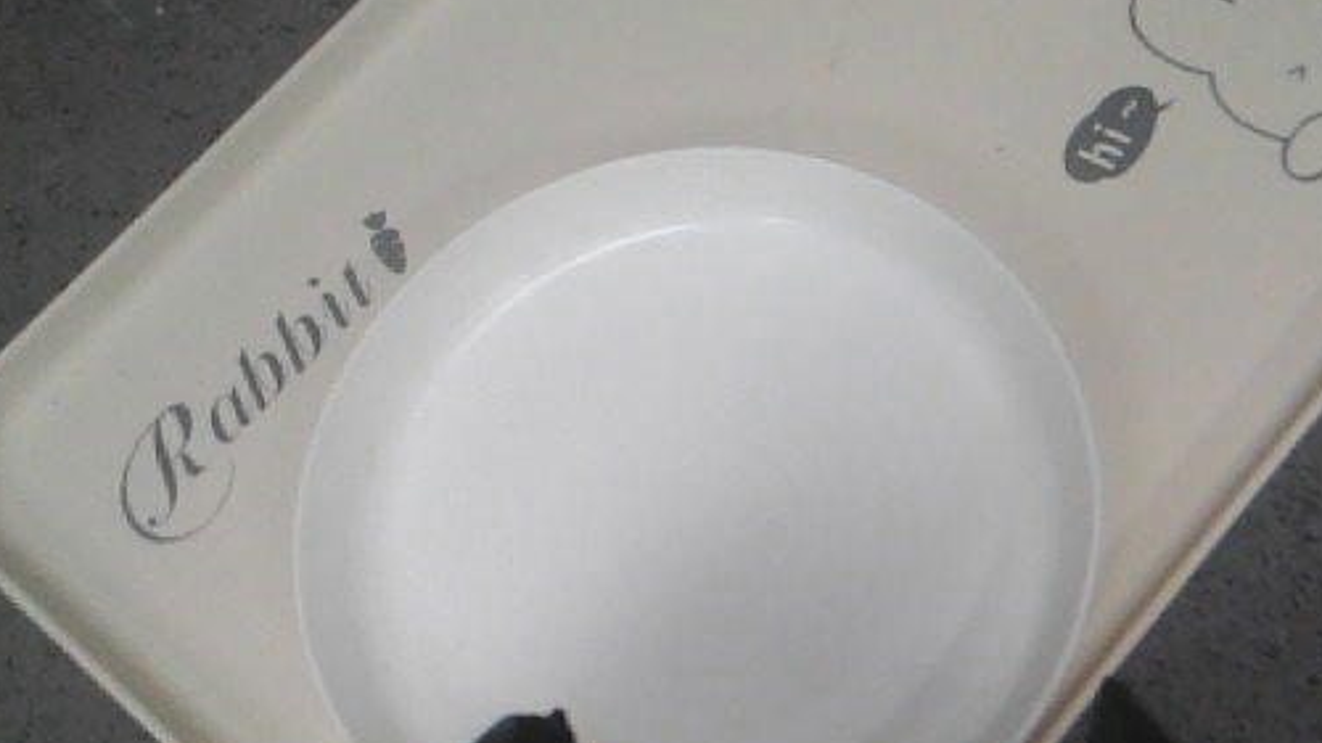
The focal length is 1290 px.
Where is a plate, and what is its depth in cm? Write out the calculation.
Position in the image: (696, 506)
Endpoints: (365, 340), (1042, 705)
Size in pixels = √((1042 − 365)² + (705 − 340)²) = 769 px
Actual size ≈ 18.1 cm
Depth = focal length × actual size / size in pixels = 1290 × 18.1 / 769 = 30.4 cm
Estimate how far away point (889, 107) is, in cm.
34.4
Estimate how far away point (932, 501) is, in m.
0.307
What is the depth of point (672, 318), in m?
0.325
